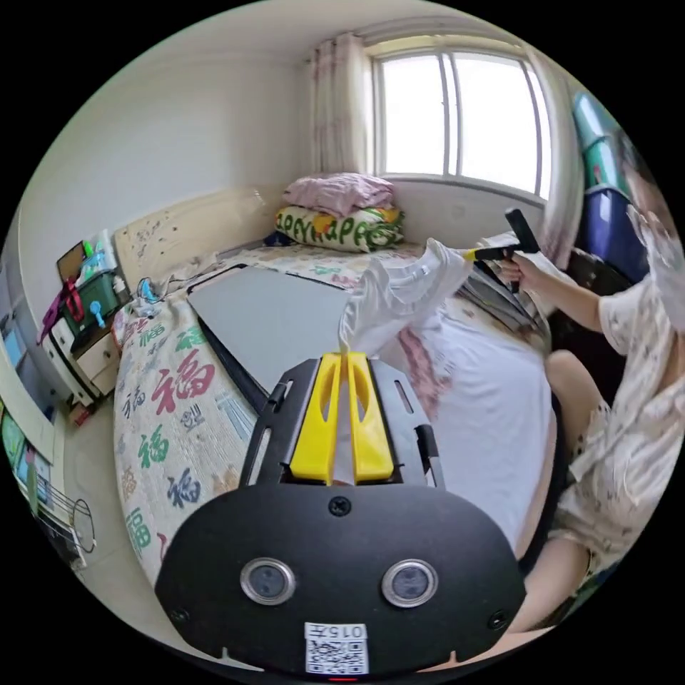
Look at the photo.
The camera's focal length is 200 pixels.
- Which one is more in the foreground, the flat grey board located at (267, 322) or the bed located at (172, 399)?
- The bed.
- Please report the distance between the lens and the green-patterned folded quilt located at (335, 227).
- Approx. 1296 millimeters.
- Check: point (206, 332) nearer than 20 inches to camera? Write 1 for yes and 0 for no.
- 0
